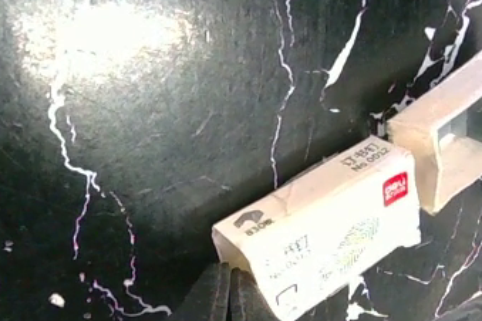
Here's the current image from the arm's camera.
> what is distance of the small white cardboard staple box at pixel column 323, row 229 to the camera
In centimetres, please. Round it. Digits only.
14
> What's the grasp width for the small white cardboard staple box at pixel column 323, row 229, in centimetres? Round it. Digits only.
3
